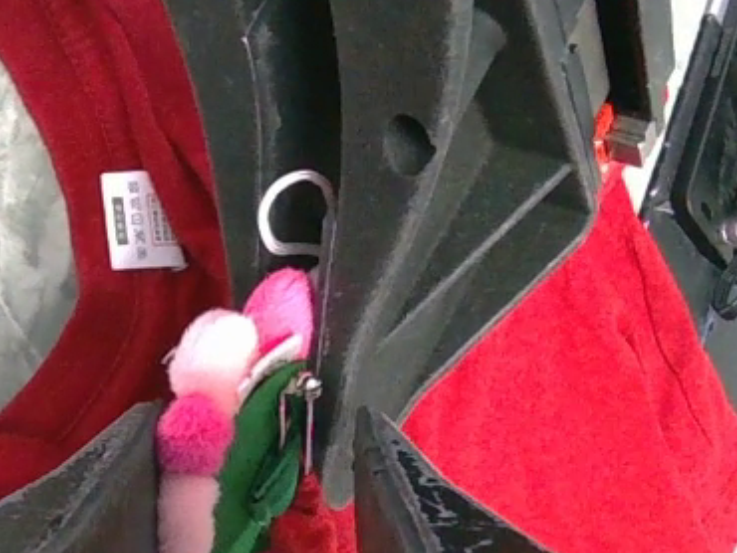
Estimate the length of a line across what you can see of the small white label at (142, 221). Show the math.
Physical span: about 2.5 cm
Edges: (136, 172), (148, 266)
Span in pixels = sqrt((148 - 136)^2 + (266 - 172)^2) = 95 px
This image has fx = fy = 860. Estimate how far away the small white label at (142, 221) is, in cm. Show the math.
Depth = focal length * physical span / span in pixels = 860 * 2.5 / 95 = 22.6 cm
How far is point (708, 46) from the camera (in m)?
0.416
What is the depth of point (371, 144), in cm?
12.7
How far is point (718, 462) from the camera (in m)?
0.384
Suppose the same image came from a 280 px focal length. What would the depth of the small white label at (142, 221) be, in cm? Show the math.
Depth = focal length * physical span / span in pixels = 280 * 2.5 / 95 = 7.4 cm
